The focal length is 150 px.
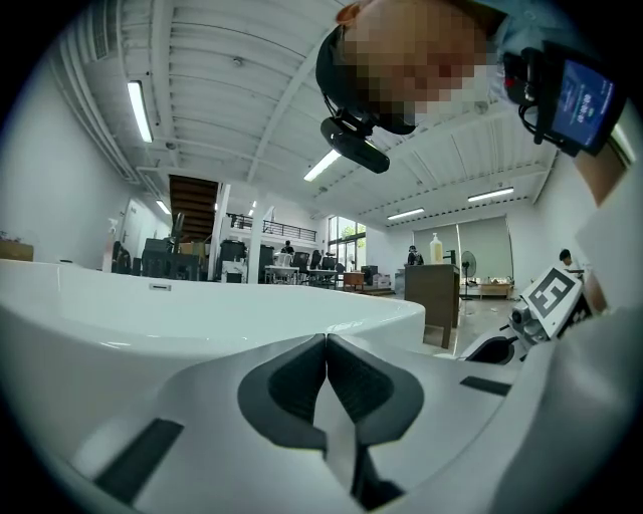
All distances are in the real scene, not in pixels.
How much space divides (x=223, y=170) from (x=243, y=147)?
90.8 centimetres

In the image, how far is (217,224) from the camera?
10.310 feet

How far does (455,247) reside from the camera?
420.2 cm

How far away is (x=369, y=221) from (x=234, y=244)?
439.5 cm

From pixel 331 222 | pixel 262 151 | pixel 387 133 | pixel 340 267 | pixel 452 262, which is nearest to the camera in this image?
pixel 452 262

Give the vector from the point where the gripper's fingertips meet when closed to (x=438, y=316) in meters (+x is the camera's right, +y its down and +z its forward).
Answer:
(1.010, 0.468, 1.006)

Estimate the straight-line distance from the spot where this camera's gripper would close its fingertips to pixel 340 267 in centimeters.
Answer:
497.9

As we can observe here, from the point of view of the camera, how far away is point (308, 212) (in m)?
6.339

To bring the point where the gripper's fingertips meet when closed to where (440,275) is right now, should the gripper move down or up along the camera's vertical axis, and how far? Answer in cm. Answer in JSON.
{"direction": "down", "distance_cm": 10.0}

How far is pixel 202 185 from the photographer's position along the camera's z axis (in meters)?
3.001

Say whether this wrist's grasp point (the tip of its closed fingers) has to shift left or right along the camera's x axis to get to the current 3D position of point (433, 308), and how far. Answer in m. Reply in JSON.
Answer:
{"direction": "right", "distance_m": 0.977}

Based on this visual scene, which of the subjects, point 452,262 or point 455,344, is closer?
point 455,344

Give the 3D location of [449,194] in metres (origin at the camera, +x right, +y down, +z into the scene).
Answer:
(3.211, -1.647, 3.067)

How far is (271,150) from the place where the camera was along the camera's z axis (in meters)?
2.408

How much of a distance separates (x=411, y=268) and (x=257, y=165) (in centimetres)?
316.5

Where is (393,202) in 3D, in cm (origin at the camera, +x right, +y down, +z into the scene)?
(204.0, -165.9, 410.8)

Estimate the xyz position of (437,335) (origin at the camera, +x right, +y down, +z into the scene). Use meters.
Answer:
(1.244, 0.854, 1.333)

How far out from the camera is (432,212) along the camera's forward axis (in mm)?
4341

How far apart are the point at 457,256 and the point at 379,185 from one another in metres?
3.692

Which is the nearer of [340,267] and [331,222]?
[340,267]

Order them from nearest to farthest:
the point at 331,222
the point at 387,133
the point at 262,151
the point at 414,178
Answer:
the point at 387,133 → the point at 262,151 → the point at 414,178 → the point at 331,222

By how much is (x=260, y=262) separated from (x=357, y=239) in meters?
3.776

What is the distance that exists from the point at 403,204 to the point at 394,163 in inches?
70.63

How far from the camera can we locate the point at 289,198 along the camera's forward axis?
378.4cm

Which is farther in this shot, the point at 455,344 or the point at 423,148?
the point at 423,148

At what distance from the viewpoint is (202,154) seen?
7.316 ft

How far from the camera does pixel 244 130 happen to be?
6.172 ft
